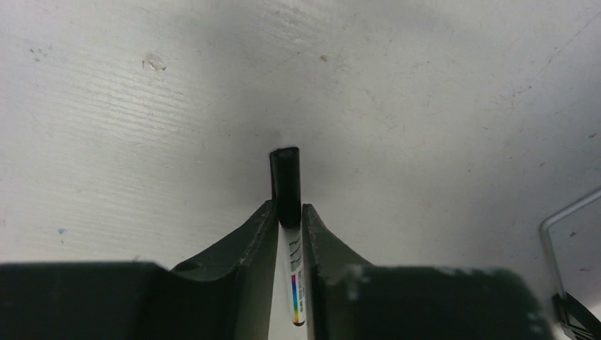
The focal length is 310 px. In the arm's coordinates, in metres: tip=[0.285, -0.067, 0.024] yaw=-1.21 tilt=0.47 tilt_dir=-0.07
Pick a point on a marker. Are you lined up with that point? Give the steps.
Marker: at (284, 162)
Where the gripper would land: (283, 191)
Gap right in the image ≈ -0.001 m
Gap up in the image ≈ 0.025 m
Image right, in the arm's axes = (cos(yaw), sin(yaw)) = (cos(-1.21), sin(-1.21)) = (0.353, -0.936)
Image up, in the arm's axes = (-sin(yaw), cos(yaw)) = (0.936, 0.353)
Move = gap right × image right + gap up × image up = -0.001 × (0.353, -0.936) + 0.025 × (0.936, 0.353) = (0.023, 0.010) m
Goal = tip + move = (0.285, -0.067) + (0.023, 0.010) = (0.308, -0.057) m
Length of the move = √(0.023² + 0.010²) = 0.025 m
Lined up (within 0.02 m)? 0.025 ≥ 0.02, so no
